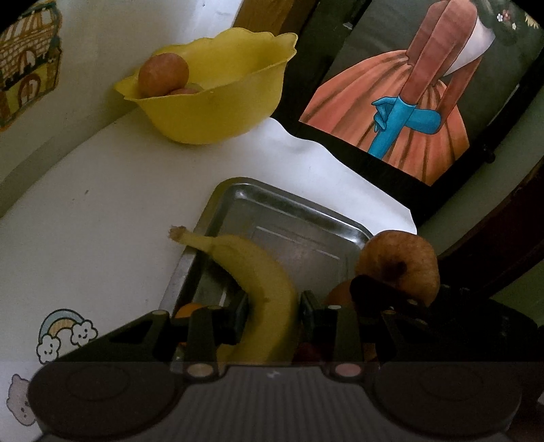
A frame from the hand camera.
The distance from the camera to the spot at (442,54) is 43 cm.
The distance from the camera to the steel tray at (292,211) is 28 cm.
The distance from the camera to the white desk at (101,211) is 19 cm.
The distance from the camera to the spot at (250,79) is 19 cm.
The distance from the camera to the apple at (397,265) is 14 cm.
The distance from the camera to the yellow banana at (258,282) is 15 cm.
